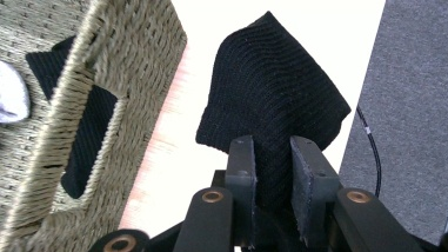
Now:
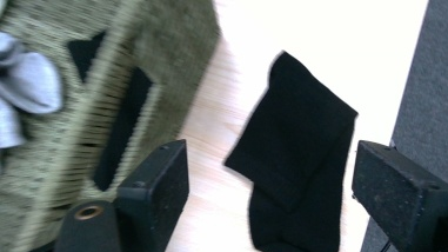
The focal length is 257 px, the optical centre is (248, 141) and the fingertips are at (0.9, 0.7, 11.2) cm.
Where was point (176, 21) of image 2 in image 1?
[139, 38]
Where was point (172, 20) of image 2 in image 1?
[133, 38]
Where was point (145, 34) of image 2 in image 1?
[101, 57]
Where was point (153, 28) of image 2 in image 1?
[112, 49]
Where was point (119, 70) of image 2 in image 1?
[75, 95]
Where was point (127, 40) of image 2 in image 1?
[82, 67]
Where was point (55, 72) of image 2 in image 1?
[20, 79]
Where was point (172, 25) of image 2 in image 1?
[134, 42]
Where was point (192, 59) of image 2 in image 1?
[157, 69]
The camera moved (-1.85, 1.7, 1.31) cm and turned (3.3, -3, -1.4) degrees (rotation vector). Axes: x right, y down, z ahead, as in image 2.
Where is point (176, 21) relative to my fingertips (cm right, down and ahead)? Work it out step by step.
Same point in image 1: (139, 38)
Lens distortion: small
With the camera's turn undone = (139, 38) rotated by (-3.3, 3, 1.4) degrees = (159, 54)
Shift in y = 54 - 21 = 33 px
Pixels from centre = 54 - 141 = -87 px
Depth = (focal length * move down - pixels from centre * move ahead) / shift = (257 * 1.7 - (-87) * 1.31) / 33 = (436.9 - (-113.97)) / 33 = 550.87 / 33 = 16.7 cm
Right of the camera = (x - centre x) * depth / focal length = (176 - 248) * 16.7 / 257 = -4.7 cm
Down from the camera = (y - centre y) * depth / focal length = (21 - 141) * 16.7 / 257 = -7.8 cm
From the fingertips = (right, down, depth) - fingertips = (-4.7, -7.8, 16.7) - (0.9, 0.7, 11.2) = (-5.6, -8.5, 5.5) cm
If I closed now, would that point be between the fingertips? no
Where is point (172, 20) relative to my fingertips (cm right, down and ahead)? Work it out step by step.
Same point in image 1: (133, 38)
Lens distortion: small
With the camera's turn undone = (133, 38) rotated by (-3.3, 3, 1.4) degrees = (153, 54)
Shift in y = 54 - 20 = 34 px
Pixels from centre = 54 - 141 = -87 px
Depth = (focal length * move down - pixels from centre * move ahead) / shift = (257 * 1.7 - (-87) * 1.31) / 34 = (436.9 - (-113.97)) / 34 = 550.87 / 34 = 16.2 cm
Right of the camera = (x - centre x) * depth / focal length = (172 - 248) * 16.2 / 257 = -4.8 cm
Down from the camera = (y - centre y) * depth / focal length = (20 - 141) * 16.2 / 257 = -7.6 cm
From the fingertips = (right, down, depth) - fingertips = (-4.8, -7.6, 16.2) - (0.9, 0.7, 11.2) = (-5.7, -8.3, 5.0) cm
If I closed now, would that point be between the fingertips? no
